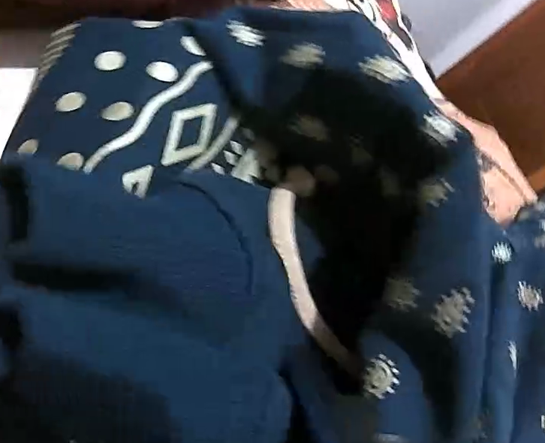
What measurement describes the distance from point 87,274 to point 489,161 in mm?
413

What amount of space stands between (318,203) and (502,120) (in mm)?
2023

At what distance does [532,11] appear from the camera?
5.562 feet

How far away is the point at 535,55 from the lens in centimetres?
169.5

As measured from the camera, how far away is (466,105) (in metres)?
1.975

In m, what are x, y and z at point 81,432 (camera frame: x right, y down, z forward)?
(-0.032, 0.037, 0.068)

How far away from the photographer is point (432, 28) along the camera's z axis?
1.916 metres

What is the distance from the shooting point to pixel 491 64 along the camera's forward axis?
188.0cm

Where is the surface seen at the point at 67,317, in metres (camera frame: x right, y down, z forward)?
(-0.036, 0.017, 0.075)

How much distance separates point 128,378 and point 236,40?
95mm

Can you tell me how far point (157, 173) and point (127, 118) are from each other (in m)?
0.017

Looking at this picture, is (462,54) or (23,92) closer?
(23,92)

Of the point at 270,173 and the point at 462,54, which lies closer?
the point at 270,173

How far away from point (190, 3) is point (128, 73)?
0.193ft

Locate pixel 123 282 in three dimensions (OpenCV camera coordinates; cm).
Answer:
(-2.9, 1.2, 8.5)

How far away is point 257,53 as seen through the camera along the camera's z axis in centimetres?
12.5

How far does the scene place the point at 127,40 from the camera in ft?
0.385

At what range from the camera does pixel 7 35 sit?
0.139 meters

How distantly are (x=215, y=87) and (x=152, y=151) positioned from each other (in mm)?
28

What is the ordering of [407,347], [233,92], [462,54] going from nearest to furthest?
1. [407,347]
2. [233,92]
3. [462,54]

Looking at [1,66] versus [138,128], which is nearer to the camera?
[138,128]

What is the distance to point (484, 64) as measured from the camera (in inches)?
75.06

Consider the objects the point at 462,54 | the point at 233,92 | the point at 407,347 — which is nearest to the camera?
the point at 407,347
